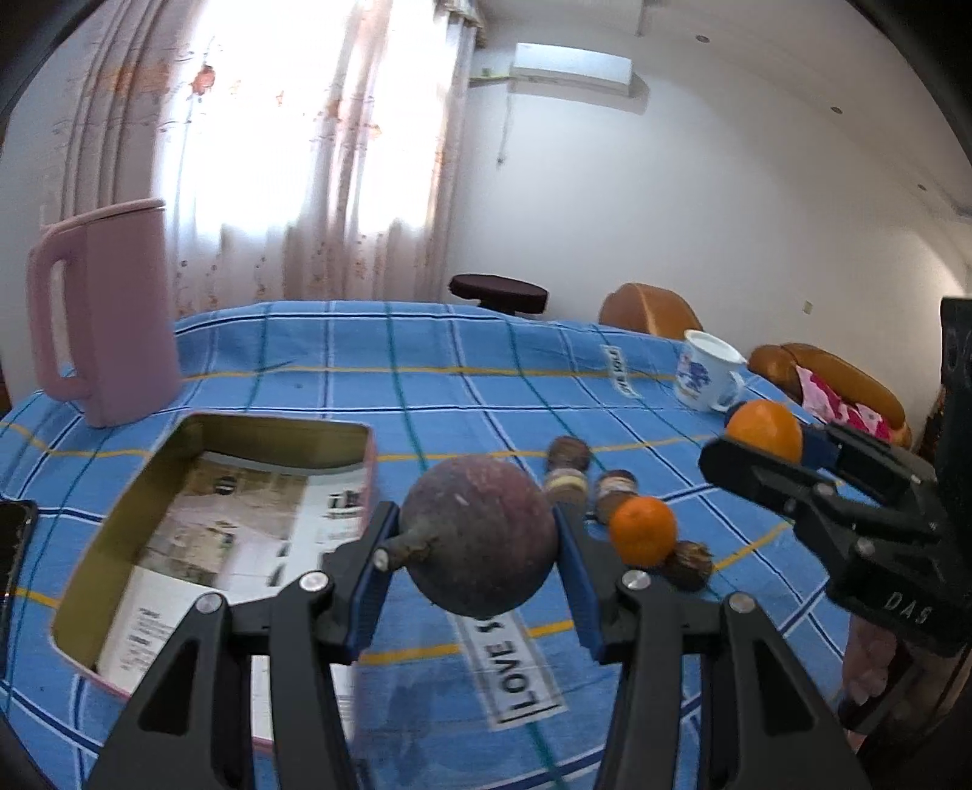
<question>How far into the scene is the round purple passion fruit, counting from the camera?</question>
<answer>~91 millimeters</answer>
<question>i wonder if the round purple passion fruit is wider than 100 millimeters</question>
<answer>no</answer>
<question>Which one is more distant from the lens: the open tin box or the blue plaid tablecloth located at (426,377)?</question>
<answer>the blue plaid tablecloth</answer>
